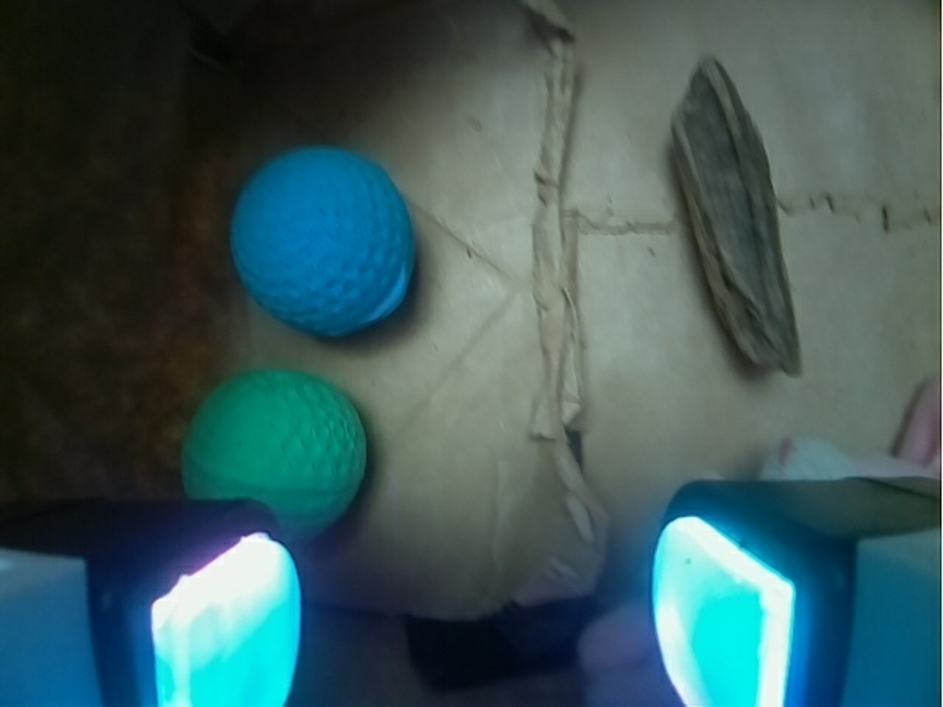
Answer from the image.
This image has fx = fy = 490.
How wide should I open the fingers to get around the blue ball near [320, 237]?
About 1.5 inches.
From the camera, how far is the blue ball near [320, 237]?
I'd say 3.8 inches.
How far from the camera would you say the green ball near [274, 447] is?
The green ball near [274, 447] sits about 3.9 inches away.
